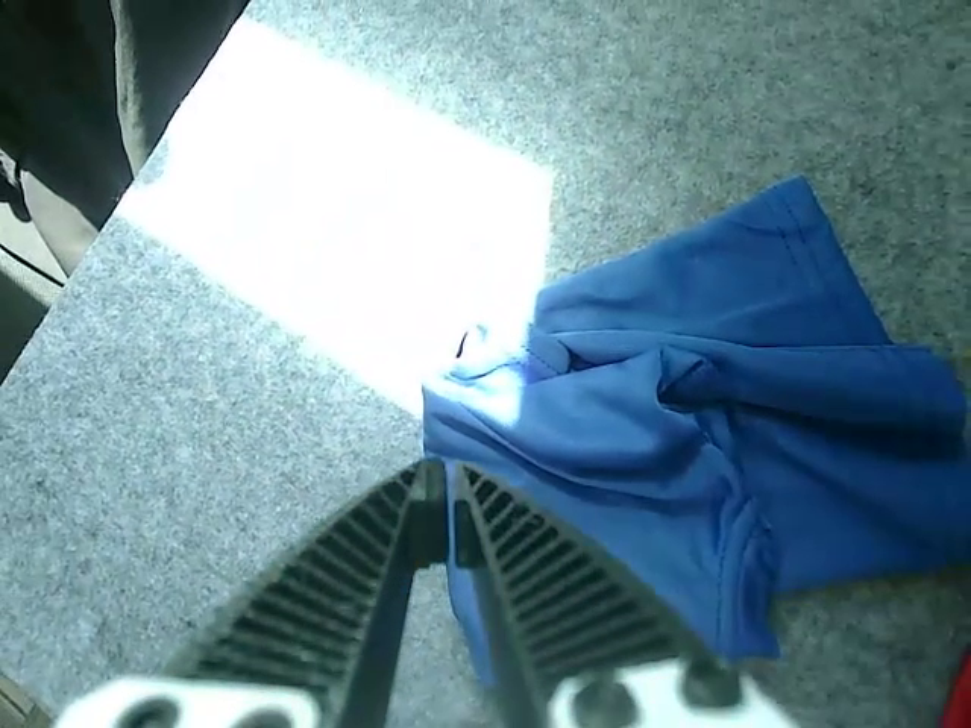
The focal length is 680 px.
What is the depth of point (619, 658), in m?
0.081
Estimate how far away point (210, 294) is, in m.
0.347
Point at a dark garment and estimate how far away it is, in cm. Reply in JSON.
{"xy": [96, 72], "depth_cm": 43.3}
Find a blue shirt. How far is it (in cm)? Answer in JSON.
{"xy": [706, 401], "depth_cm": 27.5}
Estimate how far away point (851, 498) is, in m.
0.266
